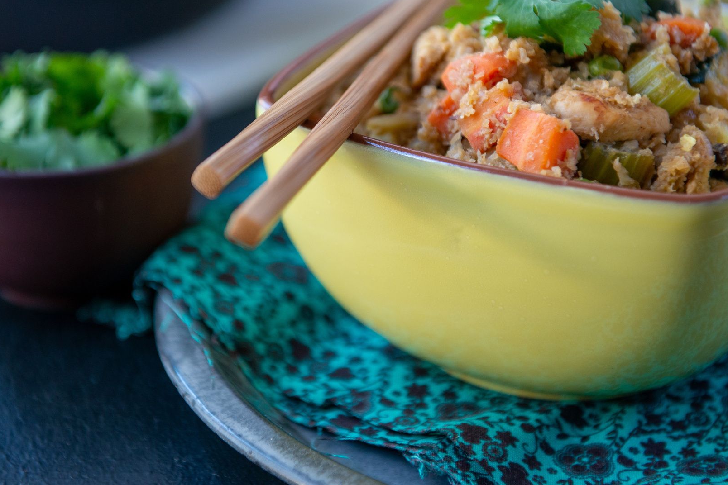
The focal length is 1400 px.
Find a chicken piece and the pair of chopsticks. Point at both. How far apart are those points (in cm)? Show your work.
Chicken piece: at (608, 111), depth ≈ 33.6 cm
Pair of chopsticks: at (338, 119), depth ≈ 33.8 cm
Gap across the image ≈ 6.5 cm
Depth gap = 33.8 - 33.6 = 0.2 cm
Straight-line distance = √(gap across the image² + depth gap²) = √(6.5² + 0.2²) = 6.5 cm
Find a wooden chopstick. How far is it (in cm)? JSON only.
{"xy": [339, 120], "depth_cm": 33.8}
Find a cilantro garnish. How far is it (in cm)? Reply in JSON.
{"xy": [55, 111], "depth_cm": 42.5}
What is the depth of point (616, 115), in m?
0.336
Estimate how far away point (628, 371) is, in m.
0.340
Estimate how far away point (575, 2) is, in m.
0.348
